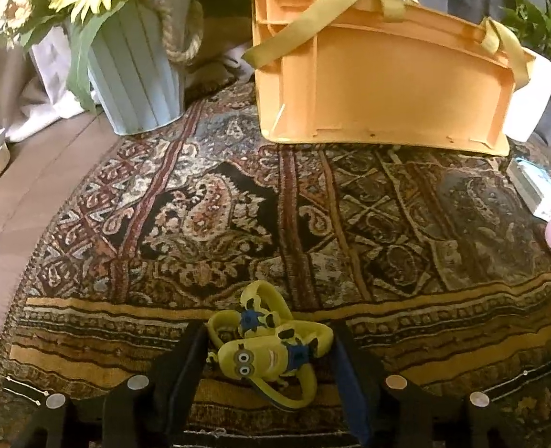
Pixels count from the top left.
Question: Quick check: how far is the surface at 355,93 from the surface at 261,293 (millimeters)?
Answer: 197 millimetres.

Question: ok so the surface at 84,343 and the surface at 355,93, which one is further away from the camera in this shot
Answer: The surface at 355,93.

Question: Which one is more in the foreground, the surface at 232,368 or the surface at 460,240?
Answer: The surface at 232,368.

Question: How far away does the surface at 261,293 sit from the point where this was shot (millimeters)?
Answer: 119 millimetres.

Question: Is the surface at 34,351 nearer the camera than the surface at 144,77, or is it the reverse?
Answer: The surface at 34,351.

Question: how far between the surface at 84,343 and the surface at 232,368
Report lengths in millimeters.
Answer: 96 millimetres.

